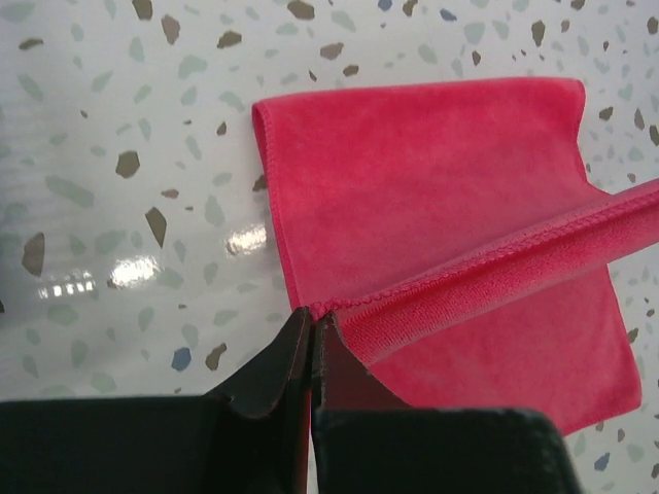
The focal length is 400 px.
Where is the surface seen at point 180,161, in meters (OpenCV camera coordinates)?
(-0.107, -0.062, 0.276)

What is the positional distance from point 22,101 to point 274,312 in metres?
0.212

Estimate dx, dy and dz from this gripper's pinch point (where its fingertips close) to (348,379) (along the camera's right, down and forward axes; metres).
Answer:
(0.011, 0.002, -0.065)

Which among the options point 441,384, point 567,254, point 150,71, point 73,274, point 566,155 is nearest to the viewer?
point 567,254

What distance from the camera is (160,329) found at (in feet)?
0.870

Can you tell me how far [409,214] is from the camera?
1.014ft

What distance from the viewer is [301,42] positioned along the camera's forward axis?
0.997 feet

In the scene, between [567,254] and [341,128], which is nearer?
[567,254]

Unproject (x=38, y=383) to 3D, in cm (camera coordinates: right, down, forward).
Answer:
(-18.4, 8.2, 24.5)

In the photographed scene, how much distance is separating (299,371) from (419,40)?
32.3 cm

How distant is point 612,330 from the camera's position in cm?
35.6

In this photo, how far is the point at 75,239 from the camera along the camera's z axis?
256 mm

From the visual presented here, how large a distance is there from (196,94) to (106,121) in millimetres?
62

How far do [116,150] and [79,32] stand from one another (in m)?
0.083

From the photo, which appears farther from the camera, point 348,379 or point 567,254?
point 567,254

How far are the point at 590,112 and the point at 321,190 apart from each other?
0.895 feet

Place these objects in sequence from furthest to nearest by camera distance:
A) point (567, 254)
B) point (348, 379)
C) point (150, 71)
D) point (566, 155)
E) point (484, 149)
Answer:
point (566, 155), point (484, 149), point (150, 71), point (567, 254), point (348, 379)

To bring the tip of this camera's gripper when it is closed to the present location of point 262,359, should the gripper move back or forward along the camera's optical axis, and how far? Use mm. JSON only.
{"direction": "back", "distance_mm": 53}

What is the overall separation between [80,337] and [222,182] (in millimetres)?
135

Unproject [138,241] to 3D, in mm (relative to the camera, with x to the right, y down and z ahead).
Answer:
(-132, -6, 266)

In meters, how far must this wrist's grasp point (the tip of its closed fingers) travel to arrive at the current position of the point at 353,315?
0.015

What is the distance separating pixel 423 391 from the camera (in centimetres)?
30.4

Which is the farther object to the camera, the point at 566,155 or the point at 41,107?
the point at 566,155

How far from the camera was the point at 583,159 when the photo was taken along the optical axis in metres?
0.365

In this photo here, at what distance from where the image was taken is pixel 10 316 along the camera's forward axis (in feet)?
0.801

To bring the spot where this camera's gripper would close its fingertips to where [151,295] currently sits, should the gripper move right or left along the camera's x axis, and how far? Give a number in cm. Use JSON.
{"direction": "left", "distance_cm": 11.4}

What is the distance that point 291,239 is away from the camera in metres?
0.288
